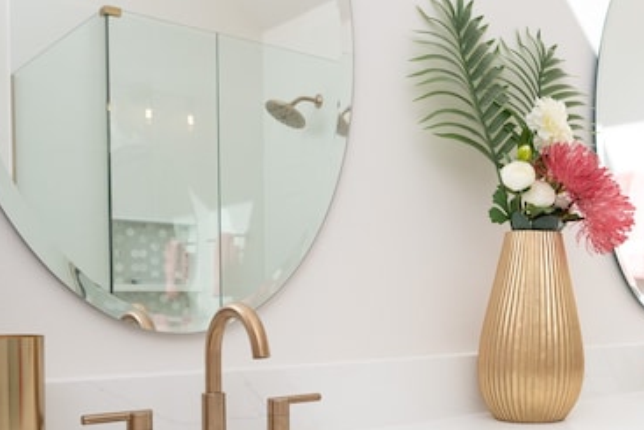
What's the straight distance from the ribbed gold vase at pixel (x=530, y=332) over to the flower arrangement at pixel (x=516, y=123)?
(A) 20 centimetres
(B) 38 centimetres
(B)

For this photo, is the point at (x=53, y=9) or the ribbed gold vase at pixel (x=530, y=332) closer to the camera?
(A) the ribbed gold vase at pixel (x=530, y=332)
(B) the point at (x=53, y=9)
(B)

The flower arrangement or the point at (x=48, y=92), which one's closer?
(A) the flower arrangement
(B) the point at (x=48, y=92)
(B)

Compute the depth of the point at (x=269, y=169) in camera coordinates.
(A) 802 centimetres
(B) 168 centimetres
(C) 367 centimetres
(B)

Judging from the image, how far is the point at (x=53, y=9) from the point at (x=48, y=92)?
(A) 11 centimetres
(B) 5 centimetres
(A)

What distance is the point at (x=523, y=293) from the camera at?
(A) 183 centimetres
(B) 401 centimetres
(A)

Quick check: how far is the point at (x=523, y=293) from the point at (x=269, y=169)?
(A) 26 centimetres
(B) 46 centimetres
(B)

